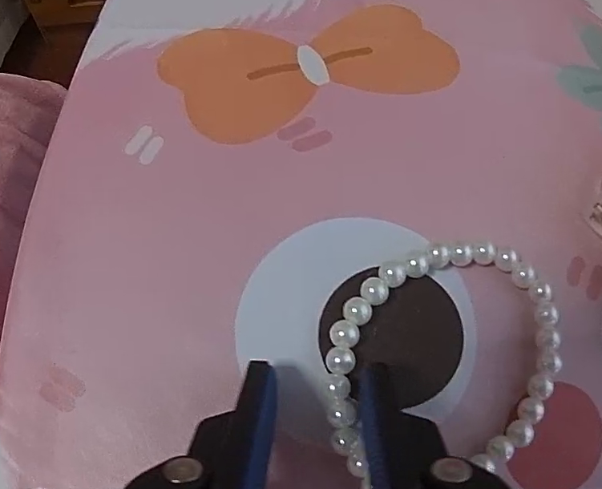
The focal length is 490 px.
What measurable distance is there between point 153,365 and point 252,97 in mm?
96

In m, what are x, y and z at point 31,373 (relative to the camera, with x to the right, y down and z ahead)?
(-0.083, 0.039, 0.132)

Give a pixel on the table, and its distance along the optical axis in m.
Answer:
(373,155), 0.158 m

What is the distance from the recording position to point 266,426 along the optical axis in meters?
0.099

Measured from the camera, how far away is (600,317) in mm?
135

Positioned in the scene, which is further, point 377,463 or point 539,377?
point 539,377

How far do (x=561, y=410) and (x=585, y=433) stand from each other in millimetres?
11

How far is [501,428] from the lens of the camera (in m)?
0.124

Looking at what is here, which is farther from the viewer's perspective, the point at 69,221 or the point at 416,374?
the point at 69,221

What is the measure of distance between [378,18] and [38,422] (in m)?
0.191

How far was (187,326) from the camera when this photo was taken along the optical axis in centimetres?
13.8

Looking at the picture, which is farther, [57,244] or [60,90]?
[60,90]

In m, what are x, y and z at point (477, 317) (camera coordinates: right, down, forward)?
(0.051, 0.021, 0.137)

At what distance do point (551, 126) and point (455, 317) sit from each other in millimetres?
86

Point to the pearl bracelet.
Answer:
(462, 252)

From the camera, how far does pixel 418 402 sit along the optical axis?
12.8 cm

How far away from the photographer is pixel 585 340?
0.133 metres

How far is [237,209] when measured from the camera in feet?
0.498

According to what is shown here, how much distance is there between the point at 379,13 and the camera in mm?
186
